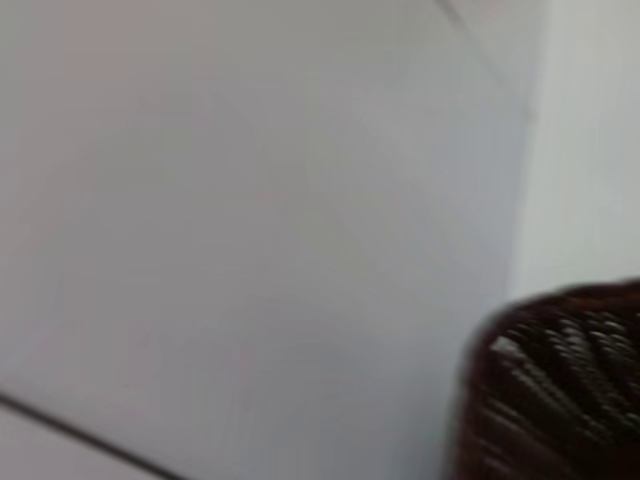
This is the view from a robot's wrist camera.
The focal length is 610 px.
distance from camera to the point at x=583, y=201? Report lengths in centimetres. 52.3
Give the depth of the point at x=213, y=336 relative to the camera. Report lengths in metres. 0.298
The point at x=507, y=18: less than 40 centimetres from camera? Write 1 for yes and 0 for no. 0
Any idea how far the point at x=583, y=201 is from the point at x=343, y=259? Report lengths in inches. 10.5
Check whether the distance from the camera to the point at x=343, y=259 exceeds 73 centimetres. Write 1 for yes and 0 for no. 0
